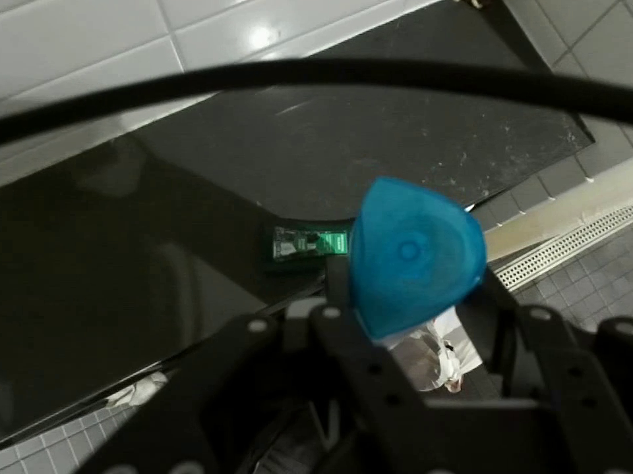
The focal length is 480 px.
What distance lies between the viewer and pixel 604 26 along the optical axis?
41.6 centimetres

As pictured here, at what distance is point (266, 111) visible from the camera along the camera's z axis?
1.555 ft

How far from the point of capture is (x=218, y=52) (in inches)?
16.22

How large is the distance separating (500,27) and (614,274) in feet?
4.261

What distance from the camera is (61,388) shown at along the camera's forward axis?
416 mm

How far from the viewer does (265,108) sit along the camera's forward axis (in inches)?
18.68

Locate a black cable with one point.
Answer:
(319,72)

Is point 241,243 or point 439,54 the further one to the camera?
point 439,54

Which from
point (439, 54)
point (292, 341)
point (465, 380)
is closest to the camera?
point (292, 341)

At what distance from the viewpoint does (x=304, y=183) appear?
1.521 ft

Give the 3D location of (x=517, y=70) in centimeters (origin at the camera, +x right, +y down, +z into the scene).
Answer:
(19.5, -16.2, 46.7)

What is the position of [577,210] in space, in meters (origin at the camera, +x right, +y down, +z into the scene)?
(0.429, -0.044, 0.793)

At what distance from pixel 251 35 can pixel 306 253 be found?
19.3 cm

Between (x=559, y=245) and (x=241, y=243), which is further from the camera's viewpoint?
(x=559, y=245)

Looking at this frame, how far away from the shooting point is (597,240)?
1.528 metres

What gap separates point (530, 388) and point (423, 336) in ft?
3.469

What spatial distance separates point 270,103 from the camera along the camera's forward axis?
47.6cm

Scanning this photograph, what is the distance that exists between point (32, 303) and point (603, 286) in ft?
5.180
